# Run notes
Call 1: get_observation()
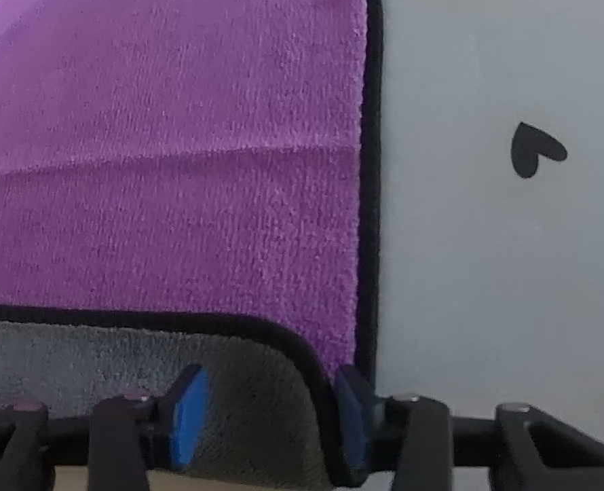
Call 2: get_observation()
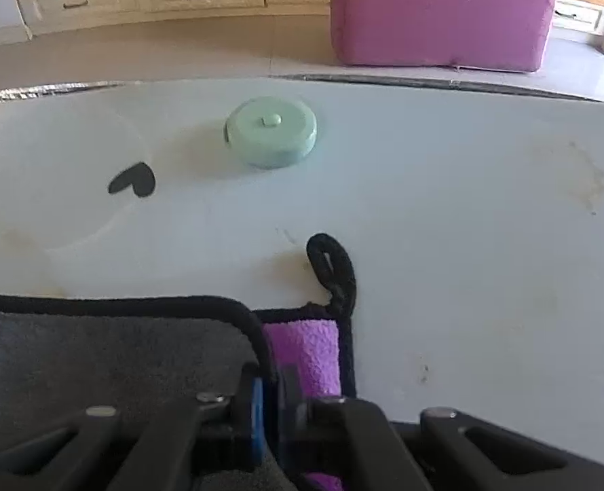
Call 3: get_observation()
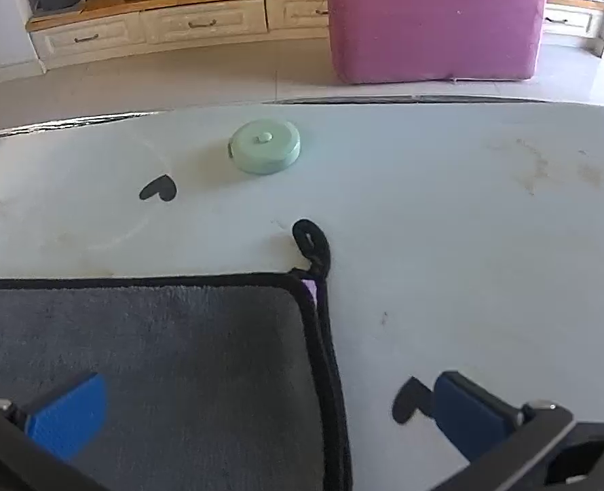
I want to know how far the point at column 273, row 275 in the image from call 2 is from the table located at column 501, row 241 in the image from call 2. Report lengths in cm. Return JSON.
{"result_cm": 11.6}
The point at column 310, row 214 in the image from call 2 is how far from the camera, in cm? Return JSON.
{"result_cm": 25.2}
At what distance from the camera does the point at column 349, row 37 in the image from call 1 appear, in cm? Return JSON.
{"result_cm": 21.5}
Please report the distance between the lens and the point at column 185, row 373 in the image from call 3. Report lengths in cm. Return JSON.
{"result_cm": 24.6}
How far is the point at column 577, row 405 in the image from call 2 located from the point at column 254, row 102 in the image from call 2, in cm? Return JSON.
{"result_cm": 23.2}
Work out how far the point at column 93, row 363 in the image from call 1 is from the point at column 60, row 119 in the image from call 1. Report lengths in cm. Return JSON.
{"result_cm": 13.5}
